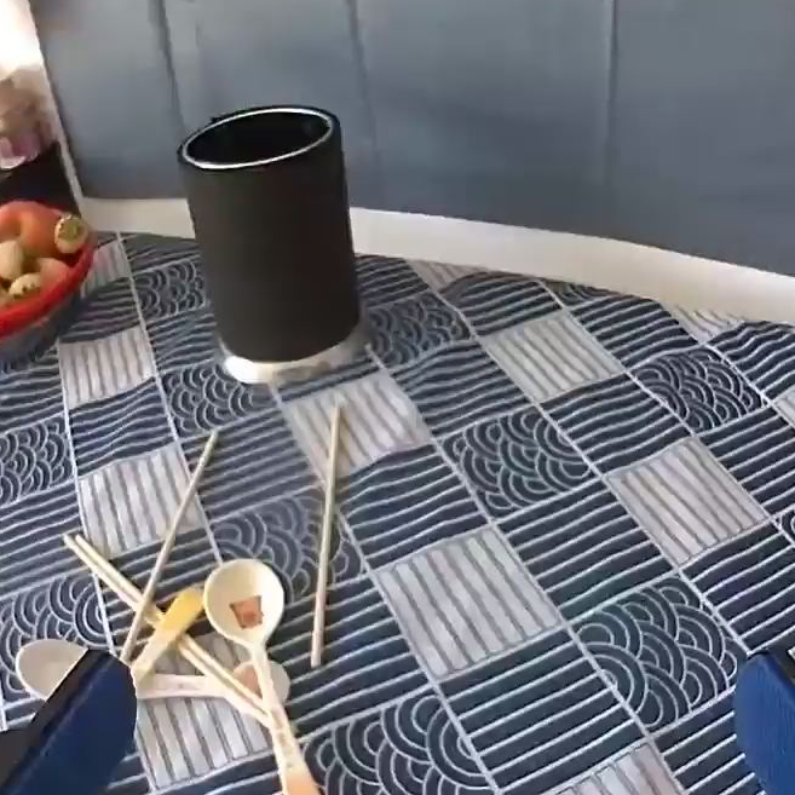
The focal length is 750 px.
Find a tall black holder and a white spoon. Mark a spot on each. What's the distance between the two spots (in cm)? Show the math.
Tall black holder: pixel (261, 170), depth ~ 40.3 cm
White spoon: pixel (242, 595), depth ~ 37.9 cm
Gap across the image ~ 23.8 cm
Depth gap = 40.3 - 37.9 = 2.4 cm
Distance = sqrt(gap across the image**2 + depth gap**2) = sqrt(23.8**2 + 2.4**2) = 23.9 cm
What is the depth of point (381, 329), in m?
0.542
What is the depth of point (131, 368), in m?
0.526
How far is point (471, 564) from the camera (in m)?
0.395
